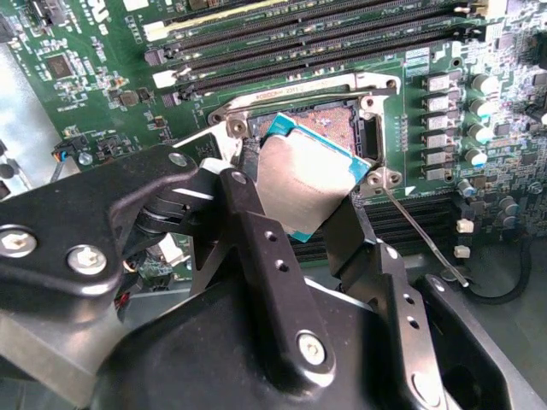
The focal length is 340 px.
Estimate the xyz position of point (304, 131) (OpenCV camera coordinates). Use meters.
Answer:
(0.013, -0.030, 0.140)

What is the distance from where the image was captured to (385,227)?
0.720 feet

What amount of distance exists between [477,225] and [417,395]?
185mm

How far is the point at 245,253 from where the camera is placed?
0.08m

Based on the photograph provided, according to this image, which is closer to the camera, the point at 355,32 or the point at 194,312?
the point at 194,312

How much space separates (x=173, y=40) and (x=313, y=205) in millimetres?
105

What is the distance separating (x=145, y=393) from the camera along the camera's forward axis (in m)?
0.05

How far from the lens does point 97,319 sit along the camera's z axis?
2.41 inches

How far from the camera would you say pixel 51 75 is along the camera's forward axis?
0.591 feet

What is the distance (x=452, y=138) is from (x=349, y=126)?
2.30 inches

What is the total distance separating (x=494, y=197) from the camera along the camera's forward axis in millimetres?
205

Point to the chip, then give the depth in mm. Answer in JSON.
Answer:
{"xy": [309, 174], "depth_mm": 144}

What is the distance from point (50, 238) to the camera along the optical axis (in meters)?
0.06

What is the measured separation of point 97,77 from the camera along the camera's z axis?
0.588 feet

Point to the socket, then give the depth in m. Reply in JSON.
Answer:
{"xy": [330, 122], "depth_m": 0.182}

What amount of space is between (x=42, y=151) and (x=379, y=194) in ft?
0.73

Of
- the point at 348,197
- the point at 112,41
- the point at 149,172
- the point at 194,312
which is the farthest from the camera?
the point at 112,41

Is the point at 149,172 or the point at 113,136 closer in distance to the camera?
the point at 149,172

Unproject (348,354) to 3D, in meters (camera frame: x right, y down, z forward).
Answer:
(0.016, 0.033, 0.073)
